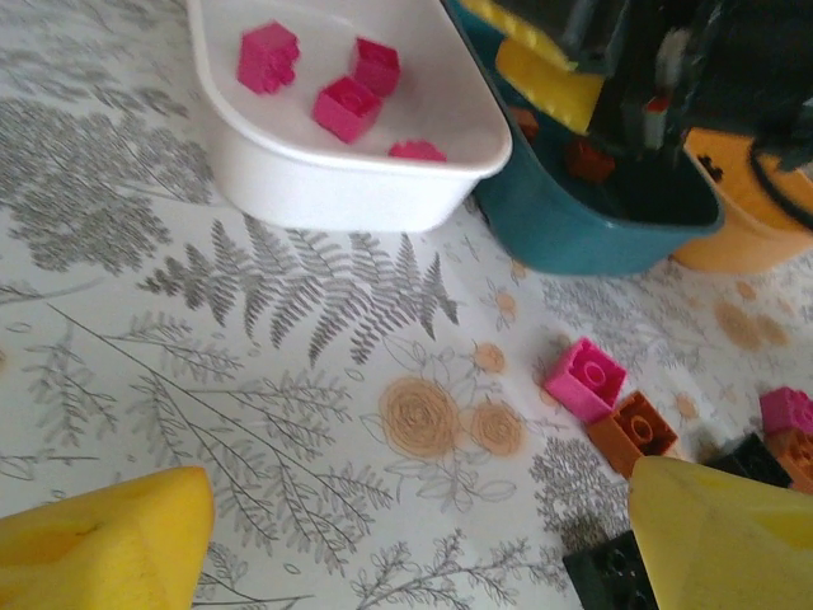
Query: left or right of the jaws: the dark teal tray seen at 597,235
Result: right
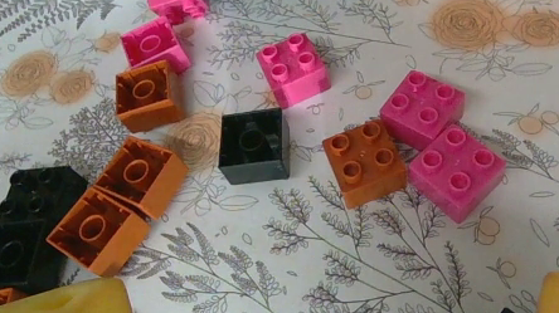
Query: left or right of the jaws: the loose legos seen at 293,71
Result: left
